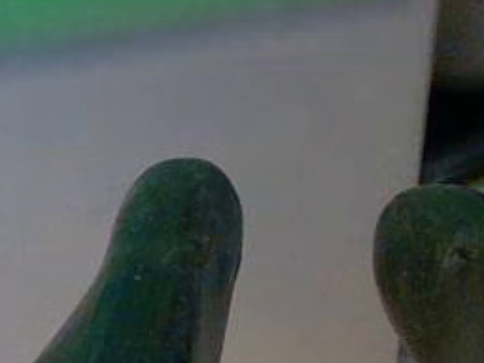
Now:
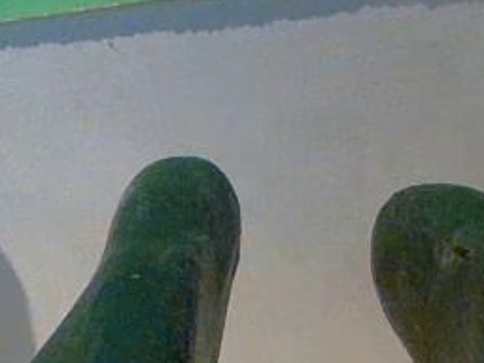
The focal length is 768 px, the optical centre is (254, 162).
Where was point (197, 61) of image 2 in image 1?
[67, 95]
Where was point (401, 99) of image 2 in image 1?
[269, 126]
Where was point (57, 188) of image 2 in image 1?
out of view
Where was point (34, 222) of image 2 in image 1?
out of view
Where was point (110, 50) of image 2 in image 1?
out of view
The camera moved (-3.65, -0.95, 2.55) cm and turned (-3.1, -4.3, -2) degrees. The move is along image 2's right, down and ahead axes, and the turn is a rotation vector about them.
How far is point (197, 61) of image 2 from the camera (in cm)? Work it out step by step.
In image 1: (67, 95)
Lens distortion: small
Corrected for the turn = (67, 95) rotated by (3.1, 4.3, 2) degrees = (129, 49)
Disparity in x = 129 - 197 = -68 px
Pixels from centre = 129 - 254 = -125 px
Depth = (focal length * move right - pixels from centre * move ahead) / disparity = (768 * (-3.65) - (-125) * 2.55) / (-68) = (-2803.2 - (-318.75)) / (-68) = -2484.45 / (-68) = 36.5 cm
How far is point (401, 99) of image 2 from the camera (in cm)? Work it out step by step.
In image 1: (269, 126)
Lens distortion: small
Corrected for the turn = (269, 126) rotated by (3.1, 4.3, 2) degrees = (329, 86)
Disparity in x = 329 - 401 = -72 px
Pixels from centre = 329 - 254 = 75 px
Depth = (focal length * move right - pixels from centre * move ahead) / disparity = (768 * (-3.65) - 75 * 2.55) / (-72) = (-2803.2 - 191.25) / (-72) = -2994.45 / (-72) = 41.6 cm
